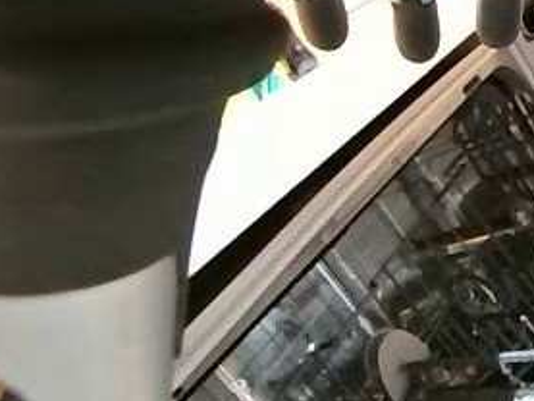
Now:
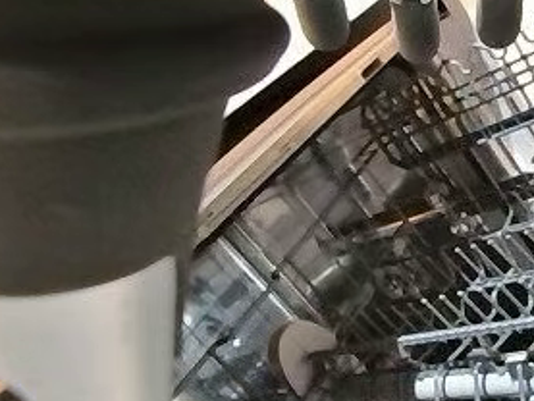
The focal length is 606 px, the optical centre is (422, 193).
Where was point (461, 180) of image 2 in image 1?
out of view
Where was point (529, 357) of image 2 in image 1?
out of view
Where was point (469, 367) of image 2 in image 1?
out of view
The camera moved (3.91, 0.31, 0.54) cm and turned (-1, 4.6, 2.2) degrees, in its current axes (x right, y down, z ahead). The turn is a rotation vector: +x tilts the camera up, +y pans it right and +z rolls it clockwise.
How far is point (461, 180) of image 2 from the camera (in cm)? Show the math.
In image 1: out of view, so can't triangulate
Depth ≈ 59.5 cm
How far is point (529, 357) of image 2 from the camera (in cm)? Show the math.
In image 1: out of view, so can't triangulate
Depth ≈ 36.1 cm
